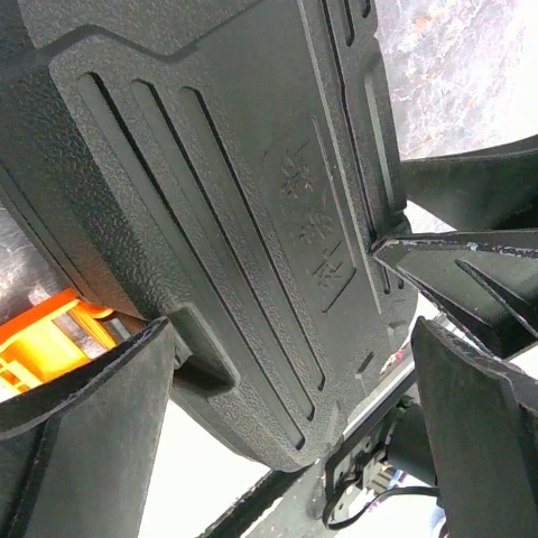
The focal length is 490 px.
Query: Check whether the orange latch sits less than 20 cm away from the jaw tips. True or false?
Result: True.
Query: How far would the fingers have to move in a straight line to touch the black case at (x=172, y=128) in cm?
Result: 6.8
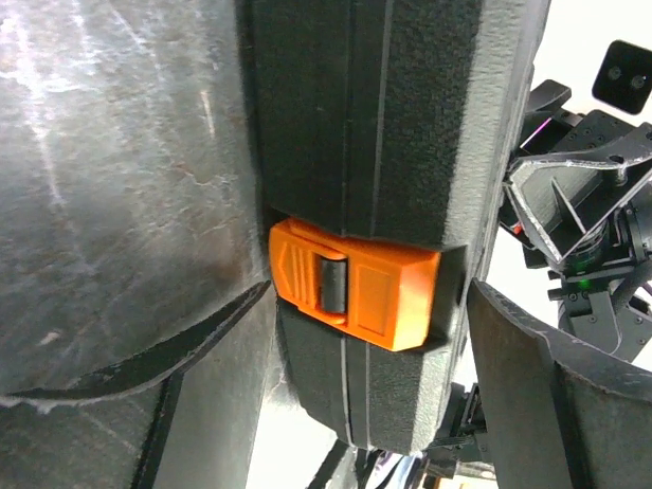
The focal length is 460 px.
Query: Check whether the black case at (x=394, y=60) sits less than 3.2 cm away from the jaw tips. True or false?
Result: False.
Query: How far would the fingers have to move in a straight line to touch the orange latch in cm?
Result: 2.8
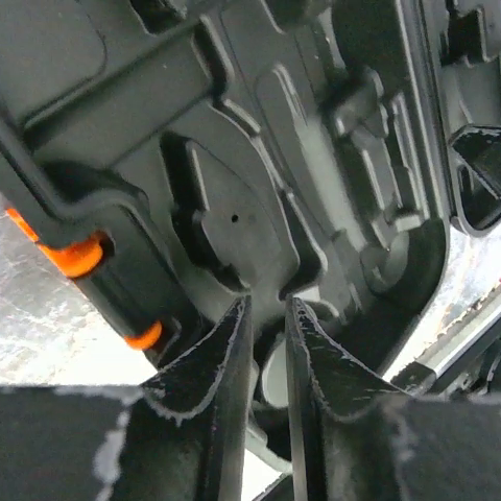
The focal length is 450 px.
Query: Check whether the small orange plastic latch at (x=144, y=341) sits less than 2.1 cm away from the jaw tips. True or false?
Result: False.
